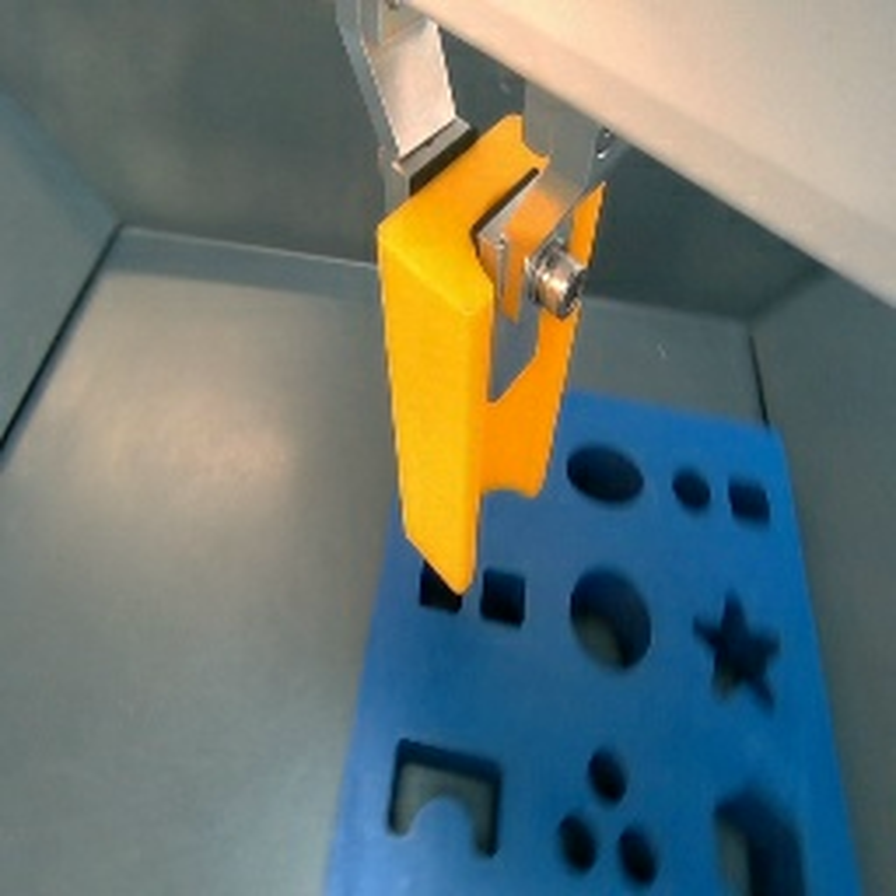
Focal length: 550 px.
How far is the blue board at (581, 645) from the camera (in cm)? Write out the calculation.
Actual span ≈ 23.1 cm
Endpoints: (369, 645), (817, 645)
Apparent span = 817 - 369 = 448 px
Depth = focal length · actual span / apparent span = 550 · 23.1 / 448 = 28.4 cm
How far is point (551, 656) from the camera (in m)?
0.276
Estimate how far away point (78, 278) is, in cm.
43.6
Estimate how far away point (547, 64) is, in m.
0.076
